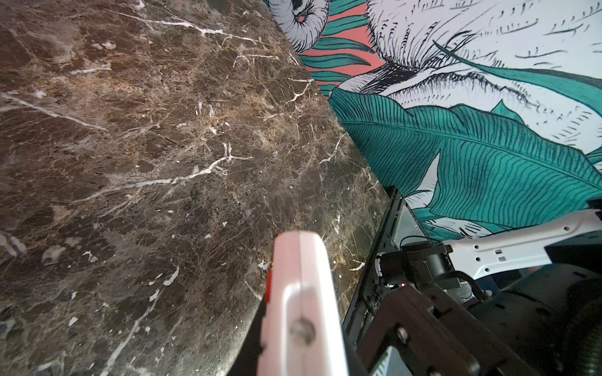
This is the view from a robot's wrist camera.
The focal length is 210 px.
> What is the true 3D distance from the point at <266, 62> to the point at <376, 58> in mm? Return JSON.
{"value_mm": 307}
> What's the z-distance of the point at <67, 327> from the camera in mm? Return JSON.
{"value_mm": 183}
> Give me the direct distance from the point at <253, 69> to the point at <79, 159>. [mm] Return JSON.
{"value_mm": 347}
> Give me the depth of the point at <253, 69>. [mm] Return JSON.
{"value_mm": 465}
> Which is further off, the point at <79, 159> or the point at <158, 47>? Return JSON.
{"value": "point at <158, 47>"}
> Please report the distance between the lens and the point at <376, 58>. [mm] Return JSON.
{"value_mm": 578}
> From this vantage point, how far off is the point at <159, 249> in mm? Return JSON.
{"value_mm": 243}
